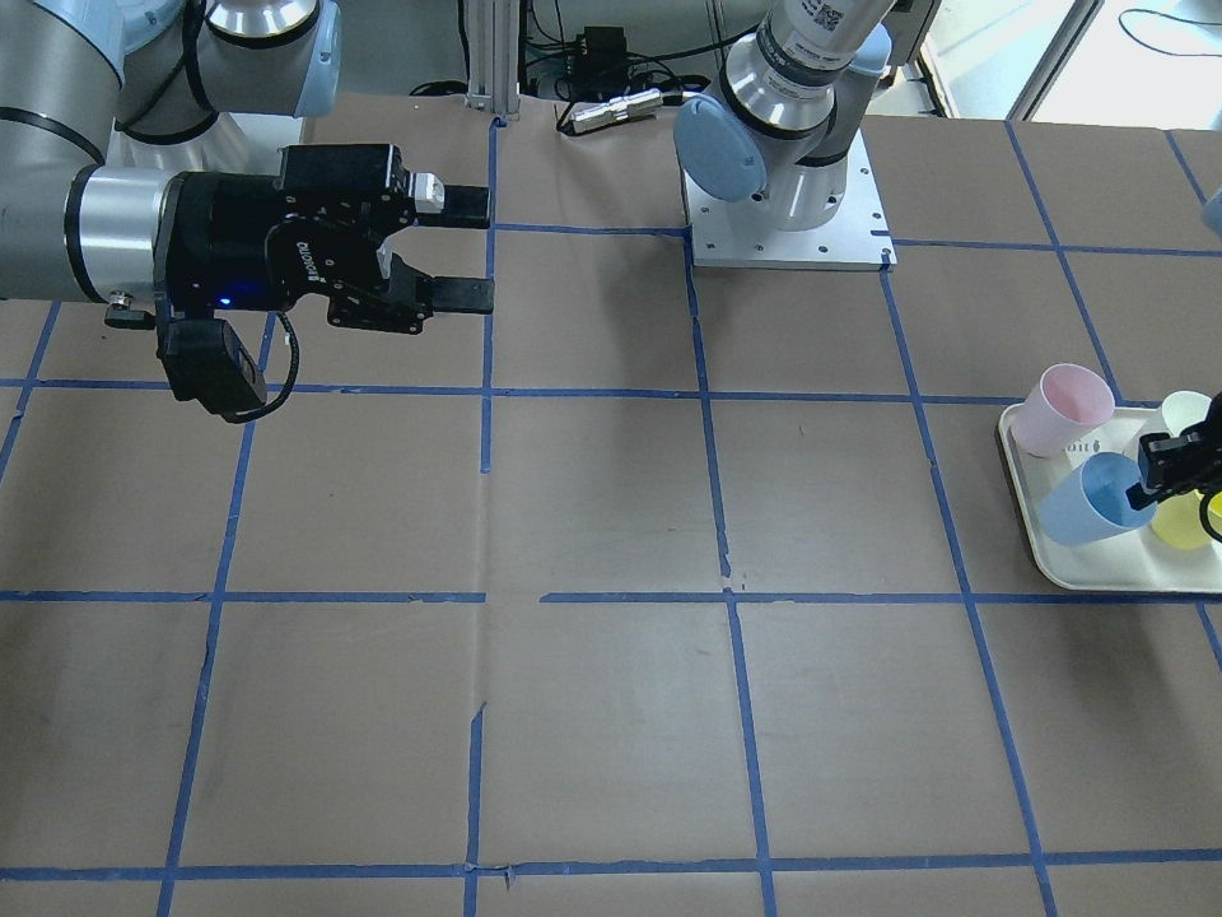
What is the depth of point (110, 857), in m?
0.725
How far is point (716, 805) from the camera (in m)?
0.768
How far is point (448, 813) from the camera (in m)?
0.751
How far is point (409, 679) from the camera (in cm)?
80.7
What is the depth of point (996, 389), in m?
1.000
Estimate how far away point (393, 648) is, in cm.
82.7
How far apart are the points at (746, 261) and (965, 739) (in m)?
0.584
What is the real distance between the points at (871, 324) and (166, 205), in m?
0.813
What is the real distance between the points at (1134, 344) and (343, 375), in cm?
92.2
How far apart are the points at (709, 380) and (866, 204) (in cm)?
34.7
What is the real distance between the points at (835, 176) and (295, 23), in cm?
63.2
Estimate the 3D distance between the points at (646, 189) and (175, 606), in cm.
74.6
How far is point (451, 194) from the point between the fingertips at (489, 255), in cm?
5.9
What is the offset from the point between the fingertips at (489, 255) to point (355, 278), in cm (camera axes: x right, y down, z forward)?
-7.8, 1.2, 0.5
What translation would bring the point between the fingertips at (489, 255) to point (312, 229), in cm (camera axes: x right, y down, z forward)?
-9.1, -0.4, -3.9
